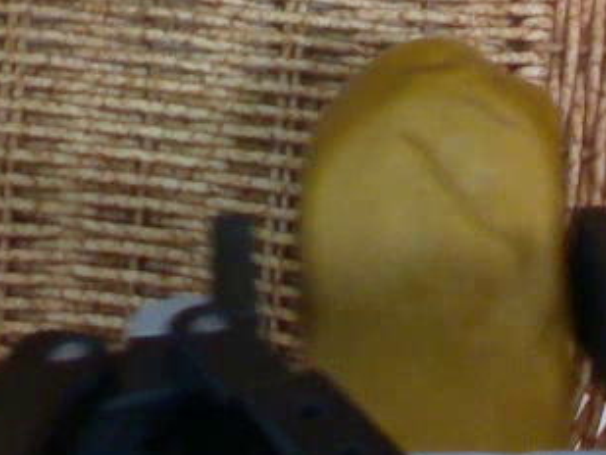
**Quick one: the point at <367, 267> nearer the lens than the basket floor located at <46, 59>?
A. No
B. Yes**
B. Yes

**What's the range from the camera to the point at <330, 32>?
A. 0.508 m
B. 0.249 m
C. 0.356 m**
B. 0.249 m

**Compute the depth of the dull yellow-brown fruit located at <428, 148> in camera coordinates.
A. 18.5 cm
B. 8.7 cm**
A. 18.5 cm

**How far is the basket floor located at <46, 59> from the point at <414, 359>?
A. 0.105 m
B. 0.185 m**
A. 0.105 m

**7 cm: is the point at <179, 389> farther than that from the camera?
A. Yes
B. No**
A. Yes

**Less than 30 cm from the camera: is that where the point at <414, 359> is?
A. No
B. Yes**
B. Yes

